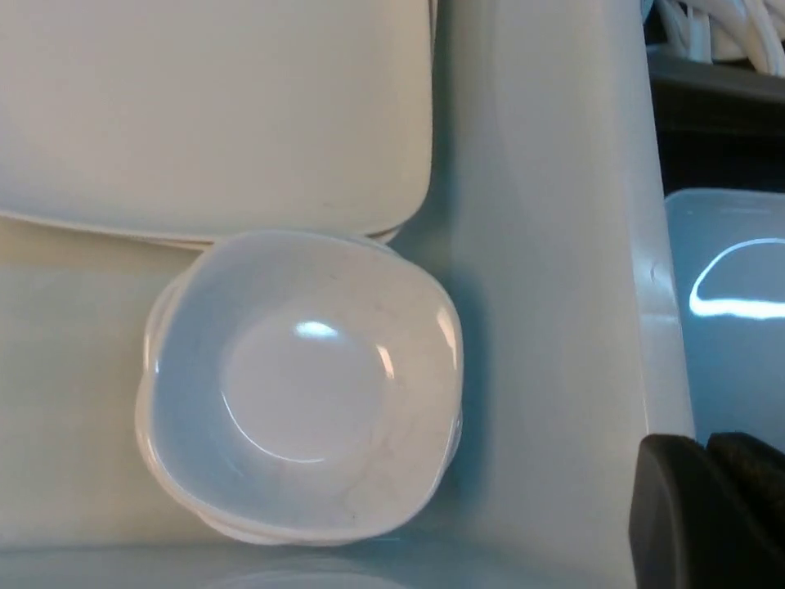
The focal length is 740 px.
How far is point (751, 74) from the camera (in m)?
0.377
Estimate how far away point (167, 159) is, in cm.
34.1
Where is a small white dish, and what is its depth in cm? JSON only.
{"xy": [298, 399], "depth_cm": 31.6}
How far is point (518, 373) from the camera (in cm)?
32.2
